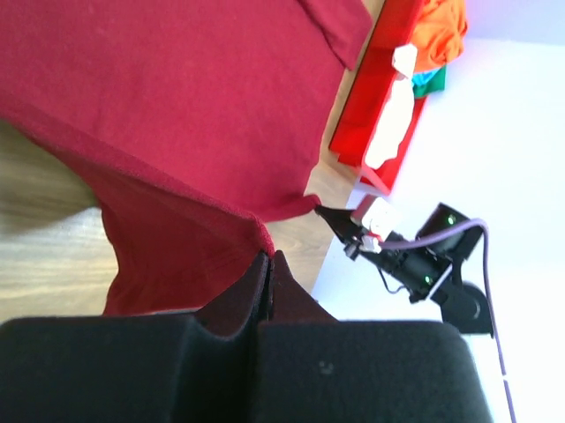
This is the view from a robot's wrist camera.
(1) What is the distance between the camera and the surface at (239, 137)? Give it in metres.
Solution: 0.431 m
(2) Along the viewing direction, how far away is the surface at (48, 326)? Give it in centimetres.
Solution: 3.4 cm
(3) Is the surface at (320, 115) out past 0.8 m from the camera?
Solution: nope
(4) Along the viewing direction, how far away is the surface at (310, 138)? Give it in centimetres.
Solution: 58.0 cm
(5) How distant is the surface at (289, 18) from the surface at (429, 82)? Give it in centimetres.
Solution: 52.3 cm
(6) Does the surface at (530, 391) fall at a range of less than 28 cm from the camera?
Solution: nope
